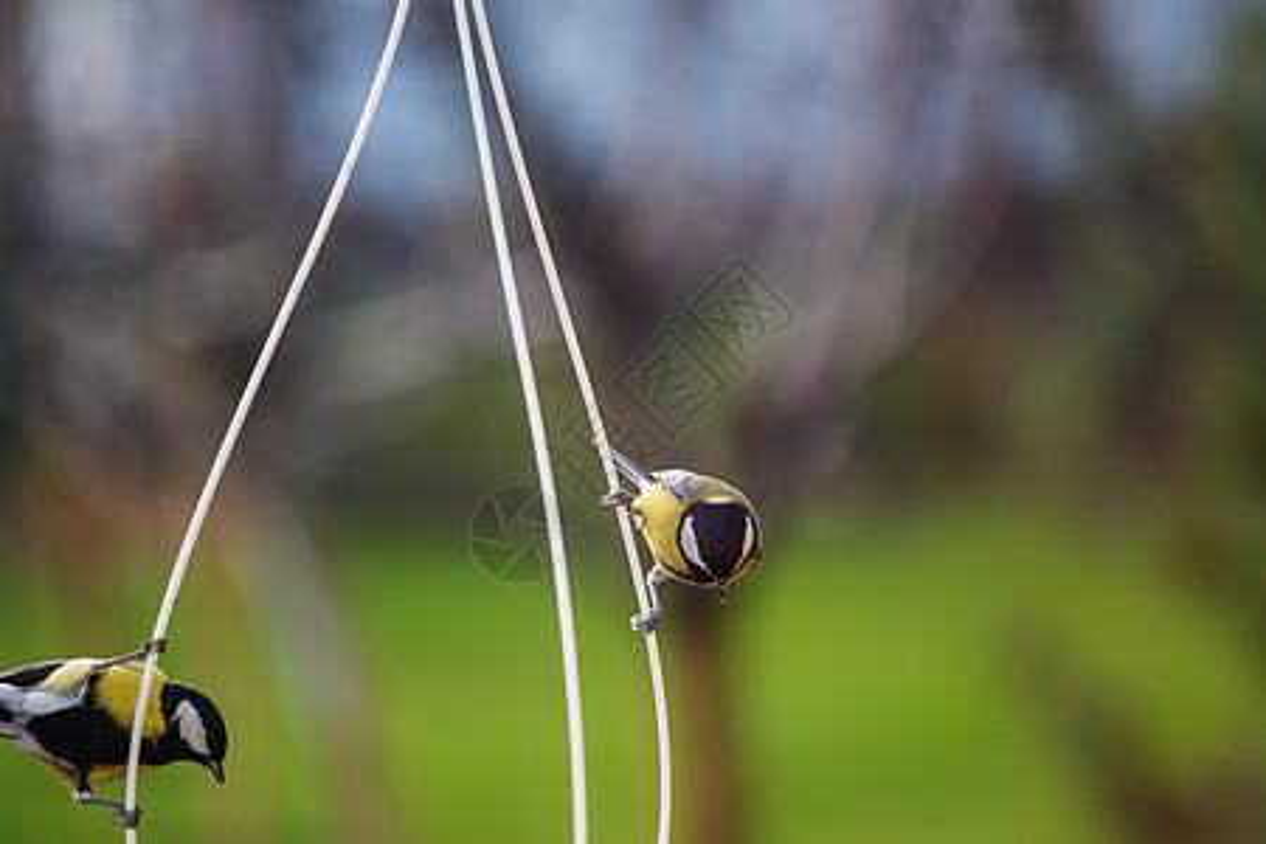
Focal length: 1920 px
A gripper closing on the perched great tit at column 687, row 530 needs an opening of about 4.9 centimetres.
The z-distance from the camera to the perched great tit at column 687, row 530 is 57.9 centimetres.
